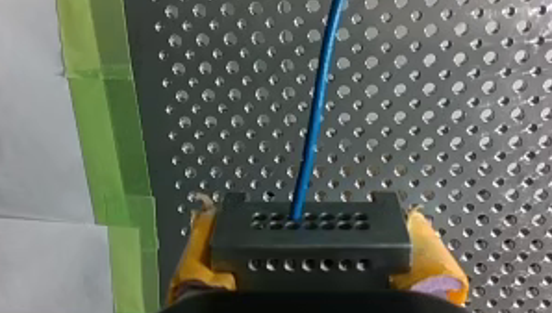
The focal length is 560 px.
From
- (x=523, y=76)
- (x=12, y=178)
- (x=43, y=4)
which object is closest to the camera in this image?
(x=523, y=76)

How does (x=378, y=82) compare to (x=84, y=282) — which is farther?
(x=84, y=282)

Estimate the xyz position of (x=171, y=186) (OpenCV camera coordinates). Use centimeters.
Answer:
(-8.2, 2.3, 43.9)

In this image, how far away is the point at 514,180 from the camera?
39.9cm

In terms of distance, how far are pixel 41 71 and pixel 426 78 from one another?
0.928ft

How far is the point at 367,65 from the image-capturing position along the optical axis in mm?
392

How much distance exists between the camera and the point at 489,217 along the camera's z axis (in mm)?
410

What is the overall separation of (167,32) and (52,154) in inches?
5.41

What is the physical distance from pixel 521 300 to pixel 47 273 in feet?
1.282

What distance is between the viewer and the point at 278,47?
39.4cm

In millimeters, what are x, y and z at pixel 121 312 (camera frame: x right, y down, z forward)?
(-131, 132, 482)

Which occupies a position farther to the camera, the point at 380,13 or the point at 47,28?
the point at 47,28

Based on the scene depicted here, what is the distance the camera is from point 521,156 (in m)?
0.393

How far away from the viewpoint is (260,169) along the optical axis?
0.424m

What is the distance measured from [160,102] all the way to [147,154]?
0.043 m

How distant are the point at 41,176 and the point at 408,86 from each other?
294 millimetres

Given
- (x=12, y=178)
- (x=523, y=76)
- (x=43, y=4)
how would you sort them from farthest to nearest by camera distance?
(x=12, y=178), (x=43, y=4), (x=523, y=76)

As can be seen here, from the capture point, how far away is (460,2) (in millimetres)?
371

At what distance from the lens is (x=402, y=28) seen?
380 millimetres

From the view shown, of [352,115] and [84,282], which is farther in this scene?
[84,282]

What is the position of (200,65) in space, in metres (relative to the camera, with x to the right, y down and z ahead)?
(-0.054, -0.066, 0.407)

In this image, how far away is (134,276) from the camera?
469mm

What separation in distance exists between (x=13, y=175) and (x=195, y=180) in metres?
0.149
